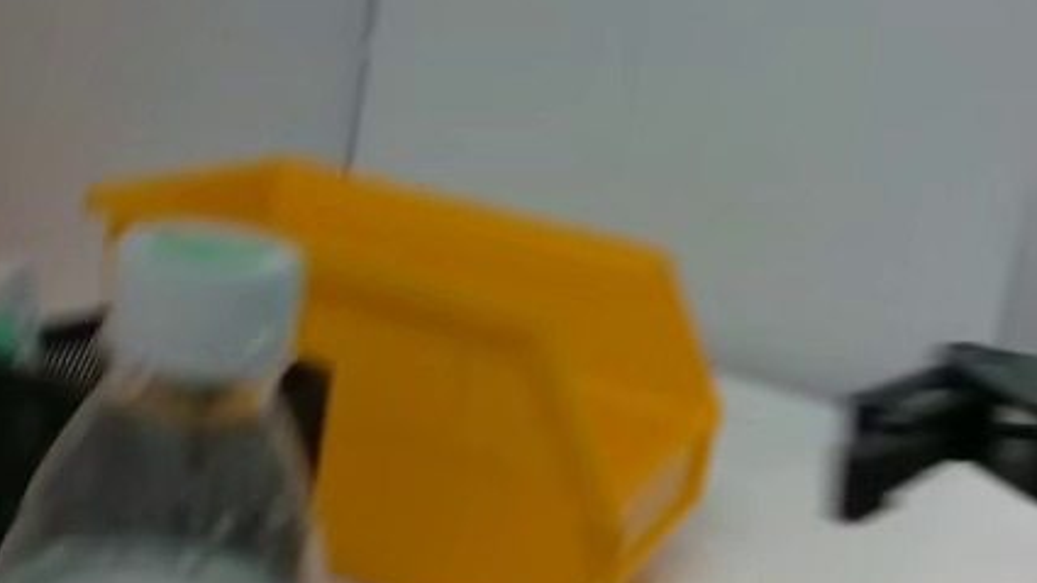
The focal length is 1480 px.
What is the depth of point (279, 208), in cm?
64.7
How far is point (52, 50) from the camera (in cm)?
67.9
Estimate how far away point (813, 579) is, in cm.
59.3
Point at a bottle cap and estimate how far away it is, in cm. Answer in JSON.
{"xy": [206, 308], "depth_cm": 23.5}
